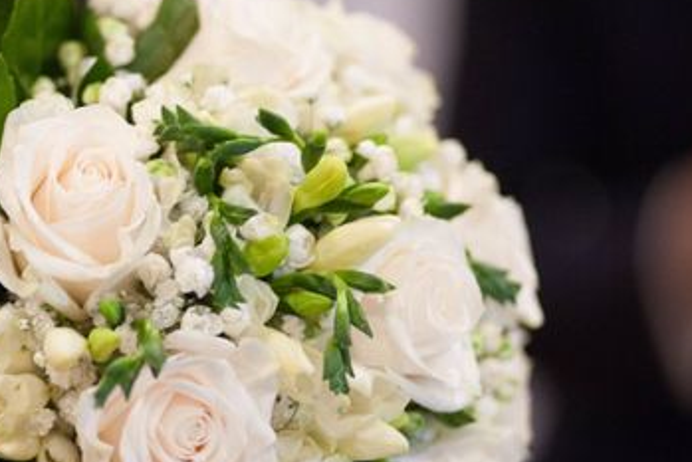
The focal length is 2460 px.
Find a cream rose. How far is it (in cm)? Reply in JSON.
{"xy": [68, 205], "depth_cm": 70.7}
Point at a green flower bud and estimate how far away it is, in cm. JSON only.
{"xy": [351, 242], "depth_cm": 73.1}
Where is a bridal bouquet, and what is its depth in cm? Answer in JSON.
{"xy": [175, 322], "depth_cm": 70.9}
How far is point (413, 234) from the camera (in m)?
0.745
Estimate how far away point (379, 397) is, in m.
0.740
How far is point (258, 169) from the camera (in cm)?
73.2
